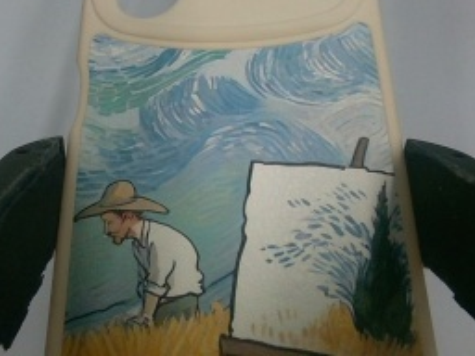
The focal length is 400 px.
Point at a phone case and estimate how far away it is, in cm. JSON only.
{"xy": [238, 247], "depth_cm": 7.6}
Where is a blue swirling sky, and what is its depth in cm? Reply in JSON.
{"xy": [197, 112], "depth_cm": 8.5}
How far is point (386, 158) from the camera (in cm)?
8.2
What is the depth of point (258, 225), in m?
0.08
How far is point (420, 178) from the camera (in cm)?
8.0
